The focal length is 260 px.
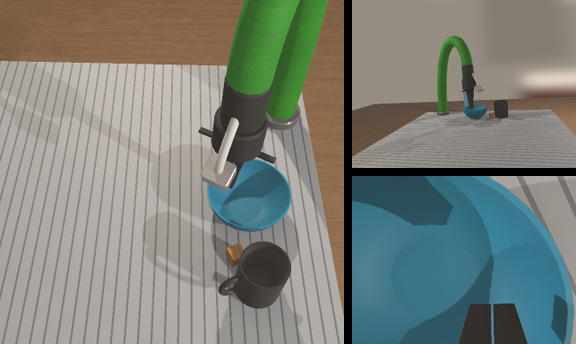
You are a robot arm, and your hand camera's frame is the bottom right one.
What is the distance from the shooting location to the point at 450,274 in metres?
0.177

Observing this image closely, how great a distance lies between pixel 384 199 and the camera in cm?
14.7

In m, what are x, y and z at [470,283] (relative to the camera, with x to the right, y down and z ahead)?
(0.005, 0.016, 0.178)

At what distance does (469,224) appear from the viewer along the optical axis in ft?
0.523

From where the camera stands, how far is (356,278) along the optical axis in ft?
0.576

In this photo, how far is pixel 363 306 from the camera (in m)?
0.181

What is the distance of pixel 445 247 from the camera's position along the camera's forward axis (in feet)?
0.564

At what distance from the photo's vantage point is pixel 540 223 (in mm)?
106

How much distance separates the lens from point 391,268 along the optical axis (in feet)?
0.592

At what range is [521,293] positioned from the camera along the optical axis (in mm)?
159
